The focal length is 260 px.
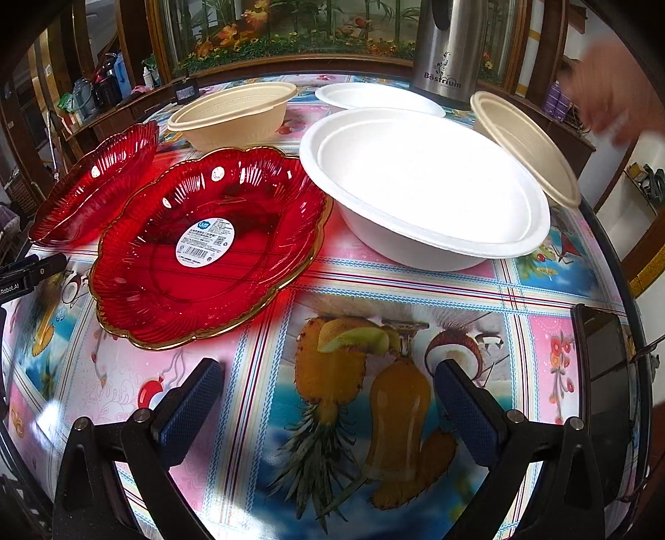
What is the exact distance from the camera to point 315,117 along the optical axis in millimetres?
267

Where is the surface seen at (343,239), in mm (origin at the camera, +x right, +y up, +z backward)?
(10, 30, -156)

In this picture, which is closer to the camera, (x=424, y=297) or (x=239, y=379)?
(x=239, y=379)

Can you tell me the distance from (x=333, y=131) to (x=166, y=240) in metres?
0.138

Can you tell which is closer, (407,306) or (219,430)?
(219,430)

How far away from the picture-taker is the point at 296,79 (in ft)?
1.316

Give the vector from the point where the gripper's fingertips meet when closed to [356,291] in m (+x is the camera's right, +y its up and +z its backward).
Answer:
(0.014, 0.034, -0.007)

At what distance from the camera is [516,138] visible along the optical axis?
0.673ft

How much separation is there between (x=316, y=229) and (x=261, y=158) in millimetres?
92

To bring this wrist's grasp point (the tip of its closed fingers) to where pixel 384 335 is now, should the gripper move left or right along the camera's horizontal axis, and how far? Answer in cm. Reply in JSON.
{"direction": "right", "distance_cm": 2.7}

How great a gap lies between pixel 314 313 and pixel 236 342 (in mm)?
43

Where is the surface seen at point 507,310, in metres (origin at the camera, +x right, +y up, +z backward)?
(0.110, -0.015, -0.129)

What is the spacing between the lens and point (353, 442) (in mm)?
96

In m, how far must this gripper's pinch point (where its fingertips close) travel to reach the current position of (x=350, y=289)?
0.038

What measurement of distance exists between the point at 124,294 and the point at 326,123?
17.3cm

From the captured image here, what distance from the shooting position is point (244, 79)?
44.7 centimetres

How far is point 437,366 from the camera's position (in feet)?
0.354

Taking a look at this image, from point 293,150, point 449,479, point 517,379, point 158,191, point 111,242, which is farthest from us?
point 293,150

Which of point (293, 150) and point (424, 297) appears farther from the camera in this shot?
point (293, 150)

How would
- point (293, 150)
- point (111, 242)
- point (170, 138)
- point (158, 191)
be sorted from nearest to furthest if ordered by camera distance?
point (111, 242) < point (158, 191) < point (293, 150) < point (170, 138)

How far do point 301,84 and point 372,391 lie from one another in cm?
52.4

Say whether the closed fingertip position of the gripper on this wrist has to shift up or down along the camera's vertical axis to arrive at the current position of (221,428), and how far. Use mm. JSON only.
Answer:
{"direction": "down", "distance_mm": 29}

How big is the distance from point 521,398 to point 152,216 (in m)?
0.275

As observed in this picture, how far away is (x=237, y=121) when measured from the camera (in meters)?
0.178

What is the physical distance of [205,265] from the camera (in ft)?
0.476

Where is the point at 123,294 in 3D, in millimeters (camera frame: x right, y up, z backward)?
(-136, -5, -129)

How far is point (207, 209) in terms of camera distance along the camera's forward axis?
0.560 ft
